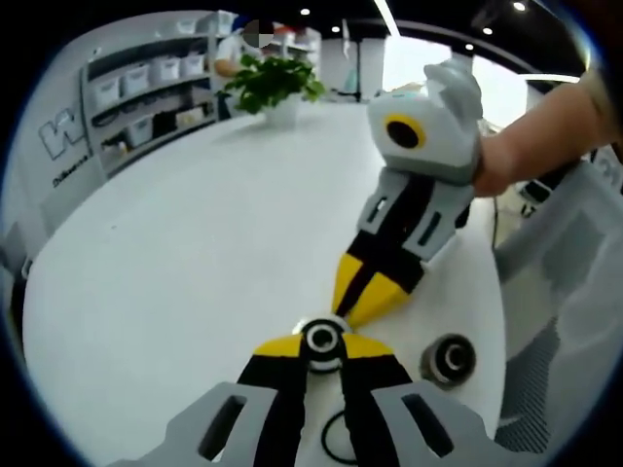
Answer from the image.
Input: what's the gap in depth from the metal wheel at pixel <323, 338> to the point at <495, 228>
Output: Around 9.1 cm deeper.
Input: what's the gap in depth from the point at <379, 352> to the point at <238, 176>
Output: Around 26.5 cm deeper.
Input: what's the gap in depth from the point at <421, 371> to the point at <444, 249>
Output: Around 9.3 cm deeper.
